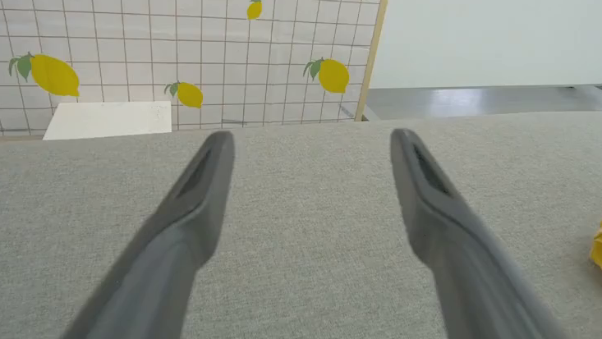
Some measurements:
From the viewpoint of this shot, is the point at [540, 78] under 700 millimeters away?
no

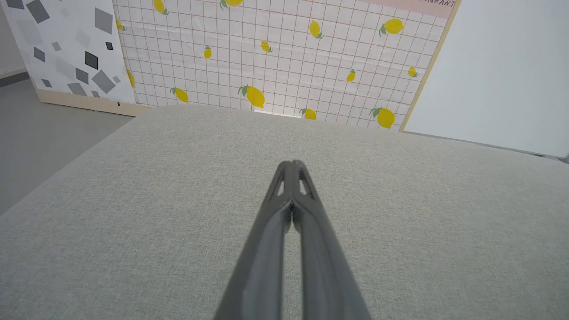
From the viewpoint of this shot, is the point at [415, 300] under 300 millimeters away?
yes

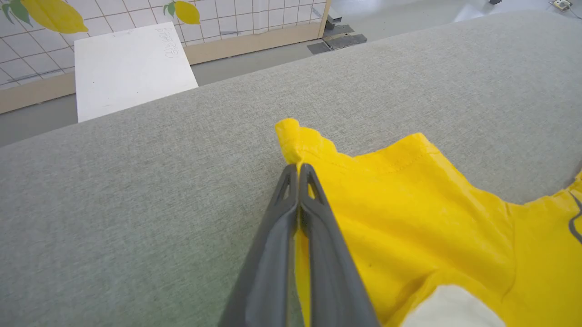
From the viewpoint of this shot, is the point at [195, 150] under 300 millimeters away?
yes

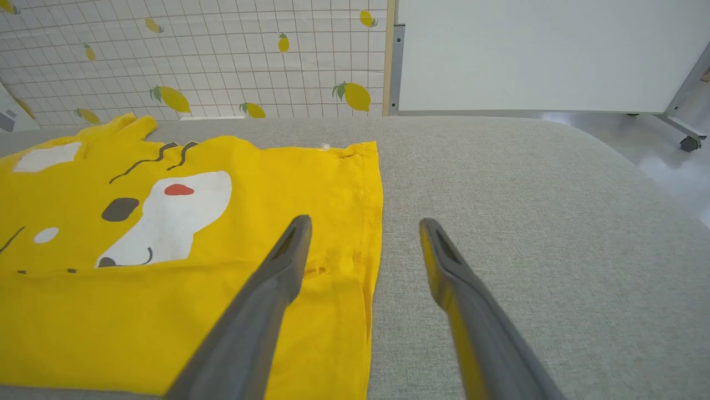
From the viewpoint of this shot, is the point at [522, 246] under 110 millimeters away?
no

